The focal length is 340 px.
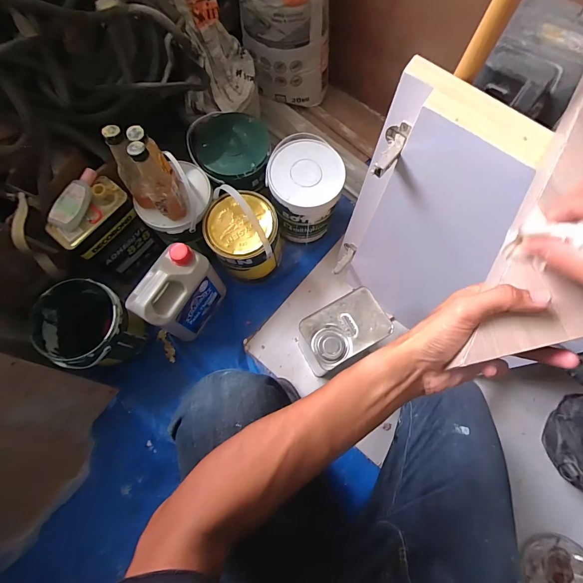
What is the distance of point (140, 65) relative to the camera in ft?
2.264

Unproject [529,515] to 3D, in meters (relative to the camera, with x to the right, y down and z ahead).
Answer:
(0.516, 0.486, 0.728)

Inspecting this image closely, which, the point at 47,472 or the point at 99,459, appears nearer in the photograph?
the point at 47,472

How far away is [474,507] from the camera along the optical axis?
18.52 inches

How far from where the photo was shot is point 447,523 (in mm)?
462

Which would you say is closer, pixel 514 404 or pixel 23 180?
pixel 23 180

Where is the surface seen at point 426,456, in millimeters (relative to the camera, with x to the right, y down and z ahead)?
(212, 259, 526)

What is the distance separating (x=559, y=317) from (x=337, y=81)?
1.023 metres

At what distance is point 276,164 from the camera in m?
0.743

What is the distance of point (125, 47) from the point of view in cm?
67.5

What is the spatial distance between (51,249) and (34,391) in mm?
290

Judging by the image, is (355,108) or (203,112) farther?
(355,108)

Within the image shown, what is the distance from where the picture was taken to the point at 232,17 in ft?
3.144

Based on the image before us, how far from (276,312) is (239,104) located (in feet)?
1.740

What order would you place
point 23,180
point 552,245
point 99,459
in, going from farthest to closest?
point 99,459, point 23,180, point 552,245

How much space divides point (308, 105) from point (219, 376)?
0.930 m

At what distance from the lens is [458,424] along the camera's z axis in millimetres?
540

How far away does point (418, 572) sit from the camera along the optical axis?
0.423m

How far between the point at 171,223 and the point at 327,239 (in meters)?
0.398

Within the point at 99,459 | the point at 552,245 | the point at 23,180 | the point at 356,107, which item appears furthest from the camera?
the point at 356,107

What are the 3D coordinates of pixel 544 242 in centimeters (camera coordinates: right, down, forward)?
(19.7, -3.8, 26.1)

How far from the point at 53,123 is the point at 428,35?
0.829 metres

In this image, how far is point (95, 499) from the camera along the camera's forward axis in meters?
0.750
